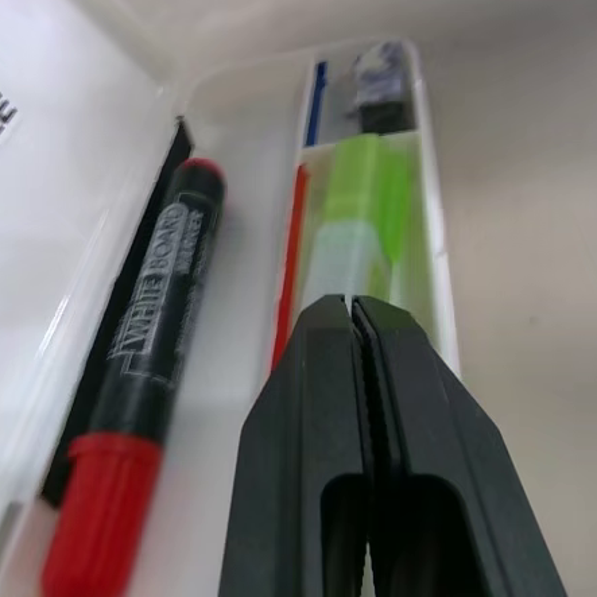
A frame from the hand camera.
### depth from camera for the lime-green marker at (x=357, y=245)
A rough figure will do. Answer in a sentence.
The picture puts the lime-green marker at (x=357, y=245) at a depth of 124 millimeters.

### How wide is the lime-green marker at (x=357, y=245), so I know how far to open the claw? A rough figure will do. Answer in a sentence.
Measured across, the lime-green marker at (x=357, y=245) comes to 22 millimeters.

